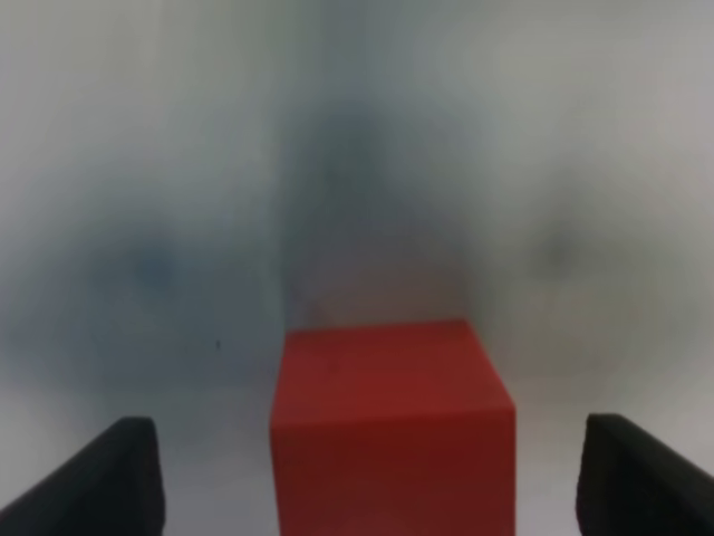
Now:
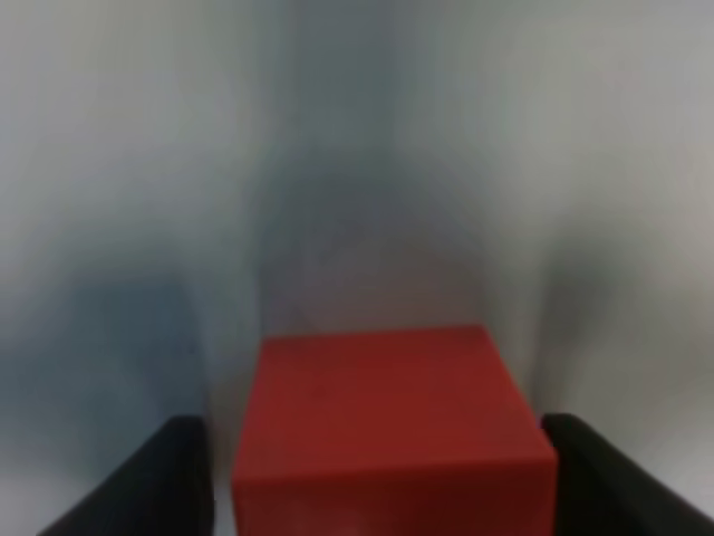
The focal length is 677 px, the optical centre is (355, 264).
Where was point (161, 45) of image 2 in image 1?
[210, 85]
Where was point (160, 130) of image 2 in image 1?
[208, 153]
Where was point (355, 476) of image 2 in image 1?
[369, 421]
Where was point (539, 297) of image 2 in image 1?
[522, 290]
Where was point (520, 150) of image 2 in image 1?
[503, 167]
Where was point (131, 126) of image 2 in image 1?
[184, 151]
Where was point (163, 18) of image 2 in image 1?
[212, 64]
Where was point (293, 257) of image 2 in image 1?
[316, 257]
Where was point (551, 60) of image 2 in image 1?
[526, 94]
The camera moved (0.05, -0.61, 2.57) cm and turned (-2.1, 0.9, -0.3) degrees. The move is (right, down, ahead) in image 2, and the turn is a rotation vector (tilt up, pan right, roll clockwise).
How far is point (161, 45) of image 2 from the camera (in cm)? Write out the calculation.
Match in image 1: (210, 85)
Lens distortion: small
Without the rotation = (210, 85) rotated by (2.1, -0.9, 0.3) degrees = (198, 57)
Shift in x = 198 - 161 = 37 px
Pixels from centre = 198 - 355 = -157 px
Depth = (focal length × move right - pixels from centre × move ahead) / shift = (677 × 0.05 - (-157) × 2.57) / 37 = (33.85 - (-403.49)) / 37 = 437.34 / 37 = 11.8 cm
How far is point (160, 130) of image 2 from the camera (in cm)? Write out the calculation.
Match in image 1: (208, 153)
Lens distortion: small
Without the rotation = (208, 153) rotated by (2.1, -0.9, 0.3) degrees = (196, 126)
Shift in x = 196 - 160 = 36 px
Pixels from centre = 196 - 355 = -159 px
Depth = (focal length × move right - pixels from centre × move ahead) / shift = (677 × 0.05 - (-159) × 2.57) / 36 = (33.85 - (-408.63)) / 36 = 442.48 / 36 = 12.3 cm
